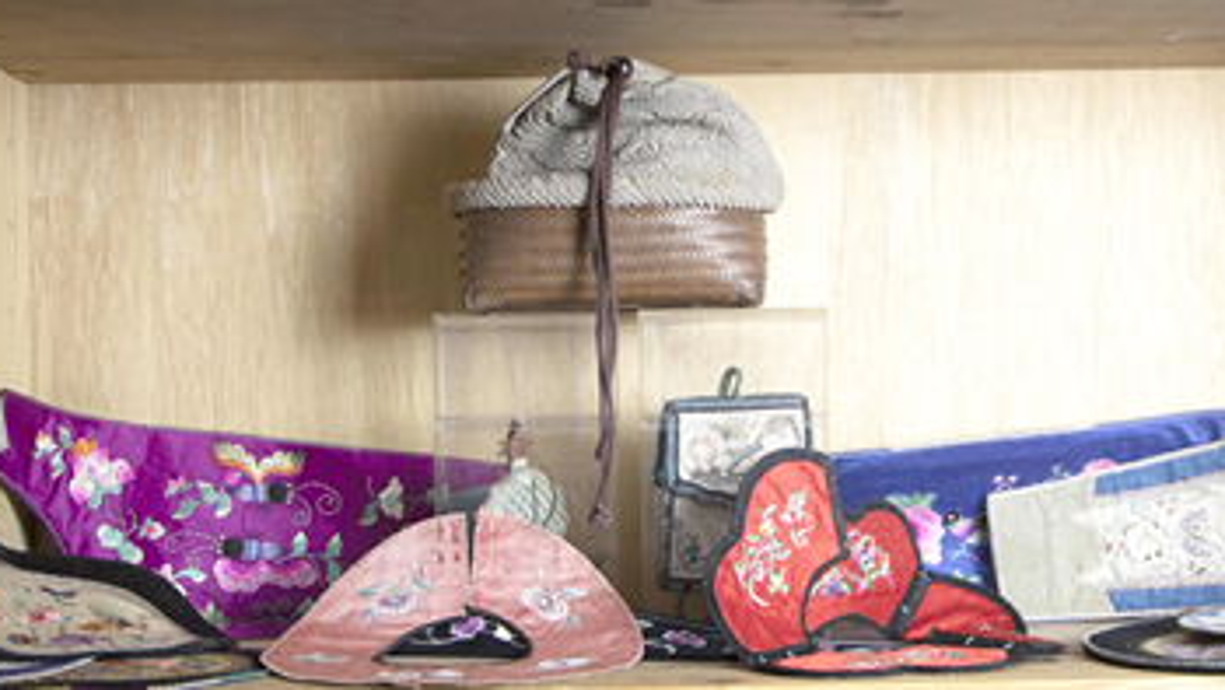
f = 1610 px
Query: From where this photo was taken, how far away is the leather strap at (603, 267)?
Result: 119.5 centimeters
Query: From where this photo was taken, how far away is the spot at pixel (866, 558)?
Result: 123.5 centimeters
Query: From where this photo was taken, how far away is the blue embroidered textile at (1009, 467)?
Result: 139.0 centimeters
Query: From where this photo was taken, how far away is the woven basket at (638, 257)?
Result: 120.8 centimeters
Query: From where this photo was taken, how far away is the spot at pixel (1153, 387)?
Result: 142.3 centimeters
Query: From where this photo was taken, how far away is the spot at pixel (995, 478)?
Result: 138.7 centimeters
